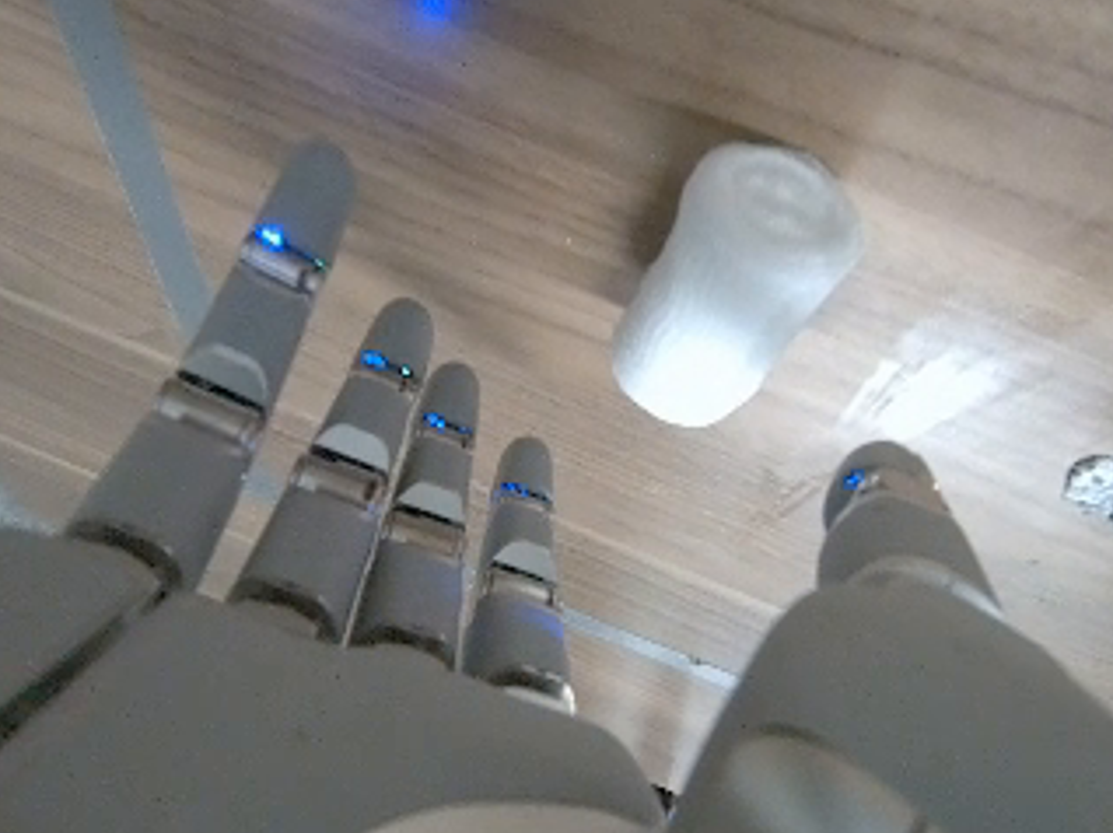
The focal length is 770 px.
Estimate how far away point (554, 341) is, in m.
0.217
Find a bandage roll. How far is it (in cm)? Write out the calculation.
Location: (733, 281)
Opposite edges: (667, 236), (796, 337)
Size in pixels = √((796 - 667)² + (337 - 236)²) = 164 px
True size ≈ 3.0 cm
Distance = focal length × true size / size in pixels = 770 × 3.0 / 164 = 14.1 cm
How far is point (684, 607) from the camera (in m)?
0.327
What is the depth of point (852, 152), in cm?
14.6
